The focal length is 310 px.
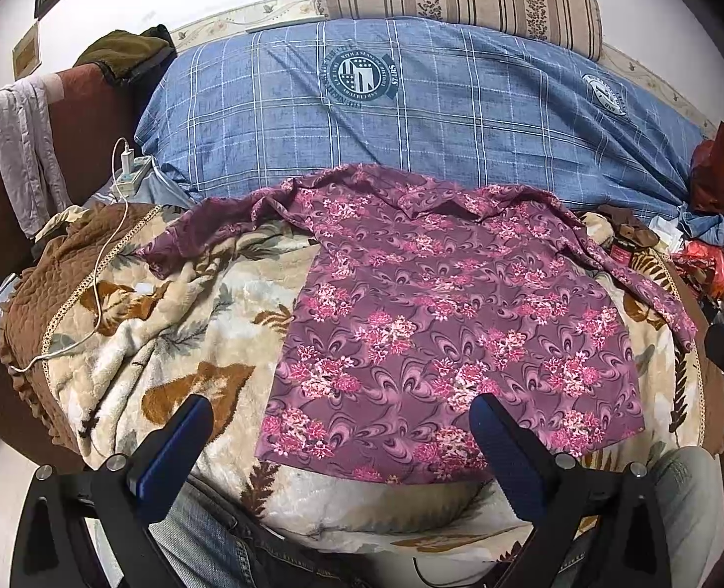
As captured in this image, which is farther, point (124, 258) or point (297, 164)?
point (297, 164)

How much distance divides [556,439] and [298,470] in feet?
0.868

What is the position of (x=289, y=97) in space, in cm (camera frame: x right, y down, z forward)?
(-13.9, -40.0, 51.6)

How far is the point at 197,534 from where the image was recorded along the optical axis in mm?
153

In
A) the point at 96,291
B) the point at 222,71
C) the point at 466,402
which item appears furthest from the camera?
the point at 222,71

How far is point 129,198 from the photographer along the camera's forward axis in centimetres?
49.2

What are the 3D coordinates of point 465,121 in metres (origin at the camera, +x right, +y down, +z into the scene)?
(0.208, -0.343, 0.515)

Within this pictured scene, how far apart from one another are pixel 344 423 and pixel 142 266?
40.2cm

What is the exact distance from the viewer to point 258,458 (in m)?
0.253

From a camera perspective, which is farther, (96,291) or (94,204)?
(94,204)

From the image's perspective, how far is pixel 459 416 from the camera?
0.871ft

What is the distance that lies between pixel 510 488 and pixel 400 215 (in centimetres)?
51.4

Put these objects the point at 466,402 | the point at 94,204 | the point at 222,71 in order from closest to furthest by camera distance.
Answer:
the point at 466,402
the point at 94,204
the point at 222,71

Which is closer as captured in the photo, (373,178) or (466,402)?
(466,402)

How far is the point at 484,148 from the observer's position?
52.8 cm

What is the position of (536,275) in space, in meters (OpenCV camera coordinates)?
(0.269, -0.031, 0.417)

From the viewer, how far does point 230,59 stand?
19.15 inches

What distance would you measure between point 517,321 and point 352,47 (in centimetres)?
58.4

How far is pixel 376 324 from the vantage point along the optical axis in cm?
33.5

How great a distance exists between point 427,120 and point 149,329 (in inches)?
23.36

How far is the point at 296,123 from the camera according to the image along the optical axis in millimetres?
535

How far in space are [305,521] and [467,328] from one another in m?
0.265

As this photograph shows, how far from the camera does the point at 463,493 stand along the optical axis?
23.2 centimetres
